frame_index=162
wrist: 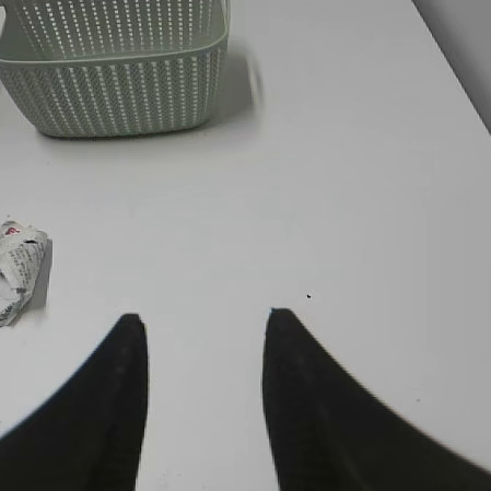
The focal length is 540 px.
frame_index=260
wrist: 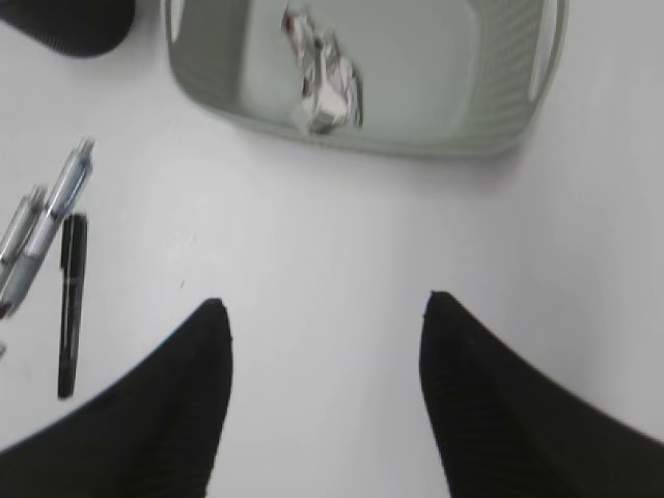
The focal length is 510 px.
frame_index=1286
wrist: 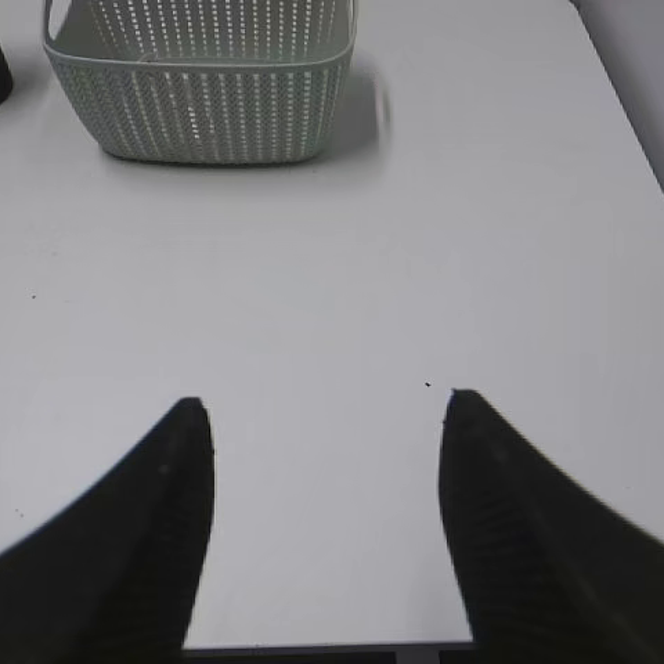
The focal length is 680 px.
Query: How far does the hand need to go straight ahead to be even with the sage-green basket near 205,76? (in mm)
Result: 342 millimetres
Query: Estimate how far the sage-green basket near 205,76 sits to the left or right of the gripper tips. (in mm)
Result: left by 70 millimetres
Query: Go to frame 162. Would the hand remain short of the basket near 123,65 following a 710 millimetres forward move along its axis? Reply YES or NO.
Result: NO
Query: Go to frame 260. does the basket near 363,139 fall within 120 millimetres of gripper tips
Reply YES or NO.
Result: NO
